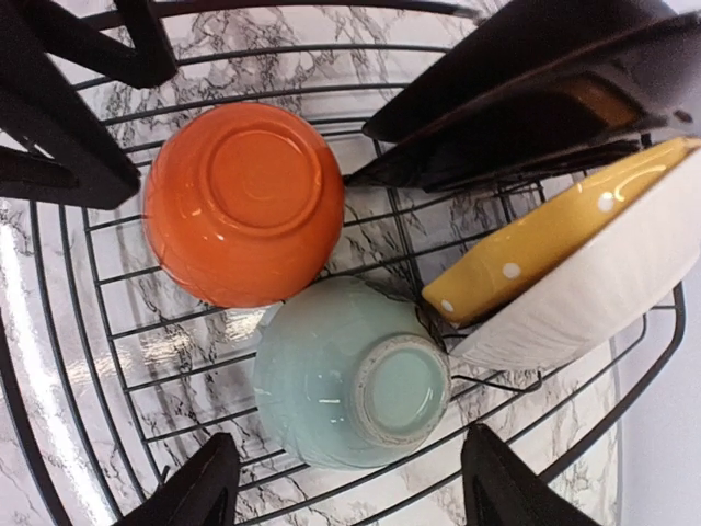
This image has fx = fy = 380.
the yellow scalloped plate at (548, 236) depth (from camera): 12.4 centimetres.
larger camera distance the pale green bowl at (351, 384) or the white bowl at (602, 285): The pale green bowl.
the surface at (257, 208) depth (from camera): 16.2 centimetres.
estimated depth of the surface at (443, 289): 16.5 centimetres.
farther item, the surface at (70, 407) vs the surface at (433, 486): The surface at (433, 486).
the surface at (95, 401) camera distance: 18.5 centimetres.
